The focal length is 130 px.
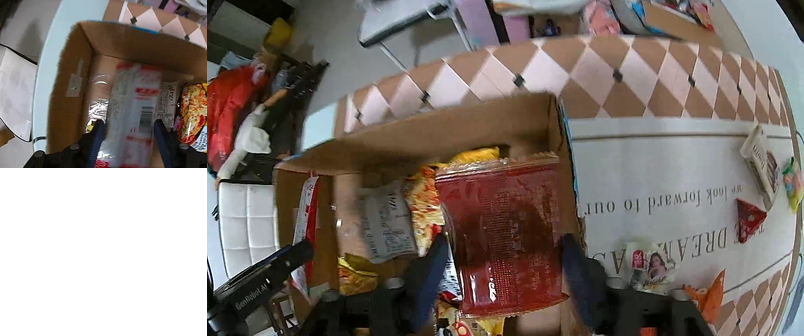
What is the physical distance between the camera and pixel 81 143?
84 mm

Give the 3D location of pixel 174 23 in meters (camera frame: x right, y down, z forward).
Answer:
(0.140, -0.129, 0.209)

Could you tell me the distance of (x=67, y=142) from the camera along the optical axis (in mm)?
163

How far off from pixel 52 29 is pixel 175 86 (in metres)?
0.262

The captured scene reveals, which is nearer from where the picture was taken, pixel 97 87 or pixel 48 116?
pixel 48 116

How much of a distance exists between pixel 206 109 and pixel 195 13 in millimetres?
808

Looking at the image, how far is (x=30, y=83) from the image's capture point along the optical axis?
0.538 m

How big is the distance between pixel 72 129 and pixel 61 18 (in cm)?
21.9

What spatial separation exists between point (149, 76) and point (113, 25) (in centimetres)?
10.0

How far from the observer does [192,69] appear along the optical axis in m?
0.163

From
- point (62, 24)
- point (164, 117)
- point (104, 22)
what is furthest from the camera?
point (62, 24)

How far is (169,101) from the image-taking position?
0.596 feet

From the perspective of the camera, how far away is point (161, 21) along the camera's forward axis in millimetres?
212

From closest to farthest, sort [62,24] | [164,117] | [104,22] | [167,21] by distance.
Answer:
[104,22] < [164,117] < [167,21] < [62,24]

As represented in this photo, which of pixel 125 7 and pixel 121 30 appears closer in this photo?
pixel 121 30

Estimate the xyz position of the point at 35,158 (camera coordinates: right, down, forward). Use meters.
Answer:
(-0.047, 0.046, 0.063)

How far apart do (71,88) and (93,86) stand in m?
0.061

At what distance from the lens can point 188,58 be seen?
13.3 cm

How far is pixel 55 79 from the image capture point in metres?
0.118

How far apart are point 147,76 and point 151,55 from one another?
0.033 m

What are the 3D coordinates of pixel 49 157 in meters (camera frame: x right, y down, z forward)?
(-0.040, 0.049, 0.072)

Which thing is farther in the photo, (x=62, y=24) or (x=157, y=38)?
(x=62, y=24)

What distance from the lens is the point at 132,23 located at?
0.218 metres
